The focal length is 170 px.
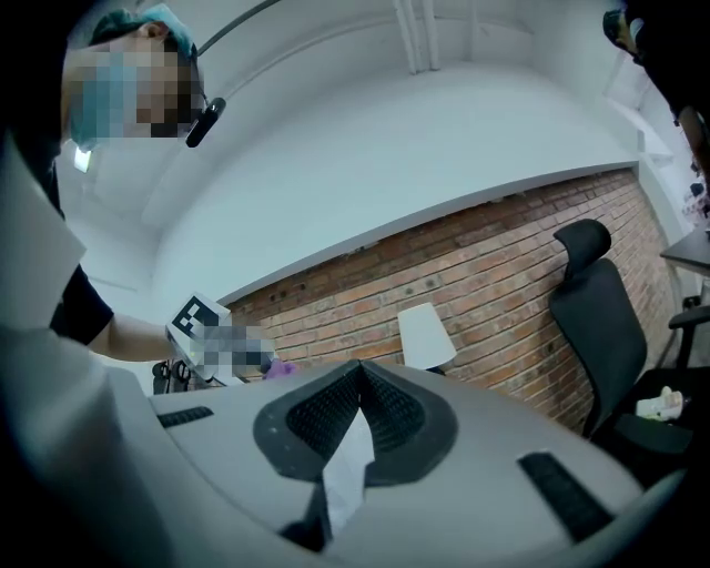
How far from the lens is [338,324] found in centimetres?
67.6

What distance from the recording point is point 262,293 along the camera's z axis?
0.839 meters

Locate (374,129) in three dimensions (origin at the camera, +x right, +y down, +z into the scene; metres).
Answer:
(0.080, -0.782, 0.696)

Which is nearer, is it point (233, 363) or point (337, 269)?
point (233, 363)

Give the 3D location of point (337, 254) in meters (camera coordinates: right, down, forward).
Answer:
(-0.087, -0.104, 0.683)

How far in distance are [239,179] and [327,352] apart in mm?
1360

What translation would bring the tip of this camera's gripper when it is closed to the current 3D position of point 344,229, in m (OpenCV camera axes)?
(-0.046, -0.240, 0.495)

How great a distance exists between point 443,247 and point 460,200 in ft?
0.632

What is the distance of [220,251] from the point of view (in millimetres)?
847

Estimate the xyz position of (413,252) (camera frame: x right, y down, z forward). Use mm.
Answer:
(218, -110, 650)

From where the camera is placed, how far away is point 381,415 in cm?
8.0

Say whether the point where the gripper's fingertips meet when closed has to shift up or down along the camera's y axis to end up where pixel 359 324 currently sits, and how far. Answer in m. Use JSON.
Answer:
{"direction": "down", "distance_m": 0.125}

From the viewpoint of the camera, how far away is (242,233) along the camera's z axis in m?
0.801

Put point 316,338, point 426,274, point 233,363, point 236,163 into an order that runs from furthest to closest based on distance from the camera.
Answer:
point 236,163 > point 316,338 > point 426,274 > point 233,363

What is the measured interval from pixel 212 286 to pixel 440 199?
48.31 inches

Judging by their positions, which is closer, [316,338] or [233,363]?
[233,363]

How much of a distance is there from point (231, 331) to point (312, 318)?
0.521m

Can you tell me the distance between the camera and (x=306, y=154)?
794 mm

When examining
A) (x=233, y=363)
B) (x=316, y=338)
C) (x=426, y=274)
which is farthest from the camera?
(x=316, y=338)

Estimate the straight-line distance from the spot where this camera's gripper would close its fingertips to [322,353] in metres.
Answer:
0.637

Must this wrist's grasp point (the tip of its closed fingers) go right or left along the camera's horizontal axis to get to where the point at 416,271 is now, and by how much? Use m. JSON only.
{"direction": "right", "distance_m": 0.231}

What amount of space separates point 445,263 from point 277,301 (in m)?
0.787

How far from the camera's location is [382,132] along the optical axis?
67.4 centimetres

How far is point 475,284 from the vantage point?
1.814 feet

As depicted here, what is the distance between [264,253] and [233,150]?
159.1 centimetres

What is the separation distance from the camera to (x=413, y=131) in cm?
62.4

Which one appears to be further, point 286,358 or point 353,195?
point 286,358
